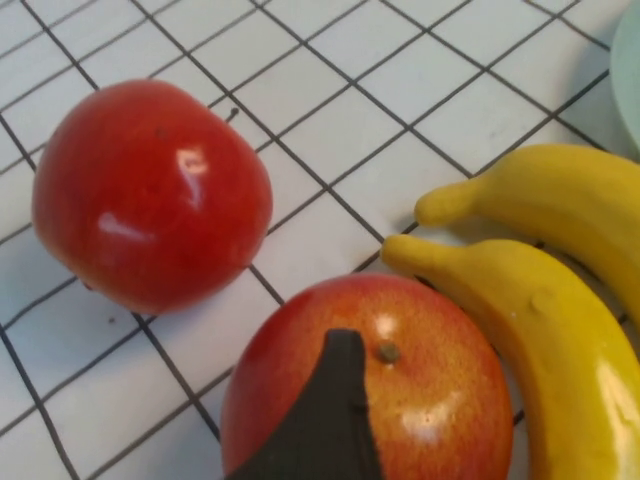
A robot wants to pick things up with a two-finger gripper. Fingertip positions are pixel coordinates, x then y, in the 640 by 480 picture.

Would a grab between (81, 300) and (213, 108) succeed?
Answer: Yes

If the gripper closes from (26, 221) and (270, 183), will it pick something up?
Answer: Yes

